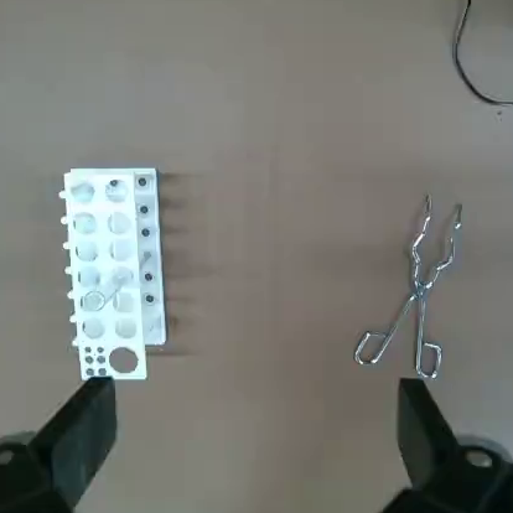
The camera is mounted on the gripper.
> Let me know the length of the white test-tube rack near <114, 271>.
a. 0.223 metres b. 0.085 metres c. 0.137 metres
a
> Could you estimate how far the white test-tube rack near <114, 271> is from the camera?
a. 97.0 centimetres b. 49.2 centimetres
b
